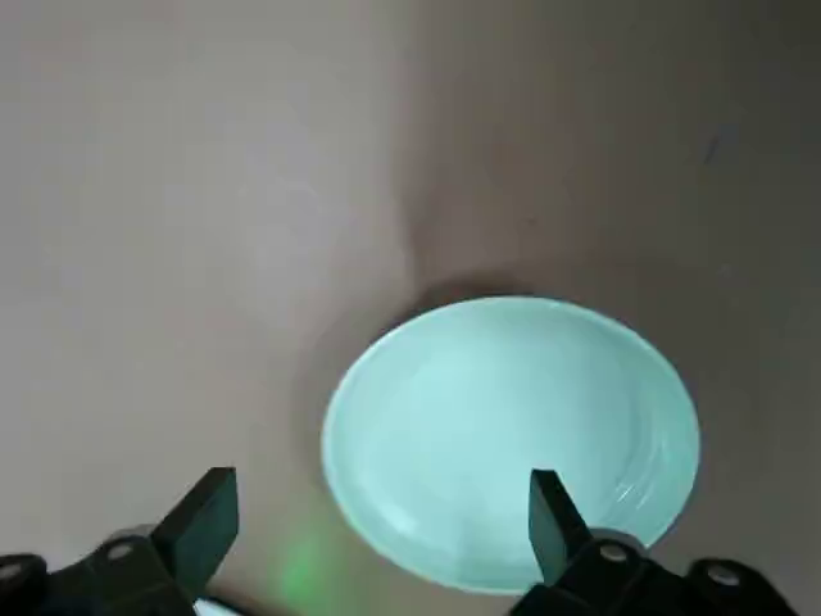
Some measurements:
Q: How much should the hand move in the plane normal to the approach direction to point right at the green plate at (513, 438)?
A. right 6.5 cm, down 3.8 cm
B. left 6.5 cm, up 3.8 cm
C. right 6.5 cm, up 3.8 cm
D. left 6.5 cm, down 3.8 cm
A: A
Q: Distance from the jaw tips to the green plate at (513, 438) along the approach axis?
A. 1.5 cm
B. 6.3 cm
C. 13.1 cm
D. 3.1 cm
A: C
